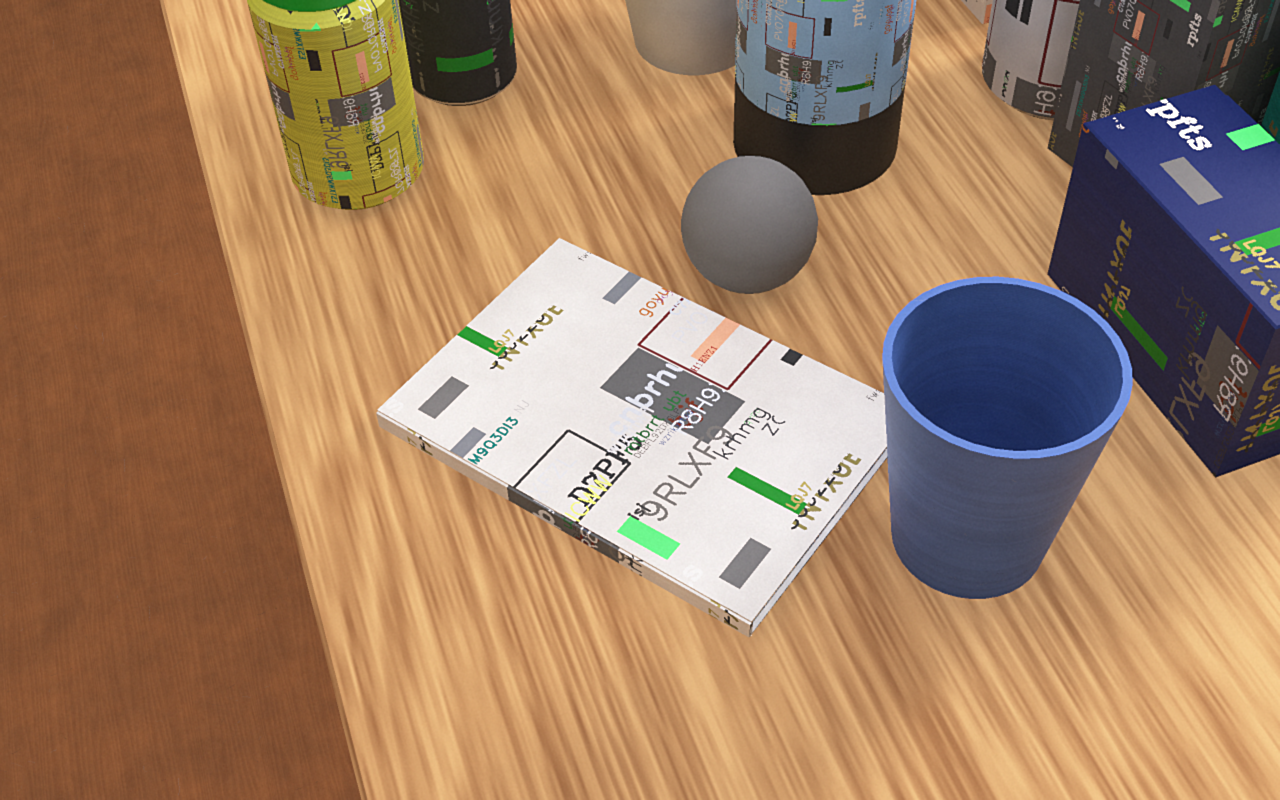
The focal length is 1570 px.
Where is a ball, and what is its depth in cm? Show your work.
Pixel: (749, 224)
Opposite edges: (749, 156), (749, 293)
Span in the image = 293 - 156 = 137 px
True span: about 5.5 cm
Depth = focal length * true span / span in the image = 1570 * 5.5 / 137 = 63.0 cm
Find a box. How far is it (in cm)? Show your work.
Pixel: (1184, 264)
Opposite edges: (1163, 100), (1163, 414)
Span in the image = 414 - 100 = 314 px
True span: about 12.2 cm
Depth = focal length * true span / span in the image = 1570 * 12.2 / 314 = 61.0 cm
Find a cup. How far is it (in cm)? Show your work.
Pixel: (995, 396)
Opposite edges: (901, 561), (1051, 287)
Span in the image = sqrt((1051 - 901)^2 + (561 - 287)^2) = 312 px
True span: about 11.1 cm
Depth = focal length * true span / span in the image = 1570 * 11.1 / 312 = 55.9 cm
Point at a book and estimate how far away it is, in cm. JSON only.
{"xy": [649, 430], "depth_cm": 60.4}
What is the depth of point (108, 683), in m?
1.602
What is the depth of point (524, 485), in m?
0.588
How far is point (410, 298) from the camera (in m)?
0.667
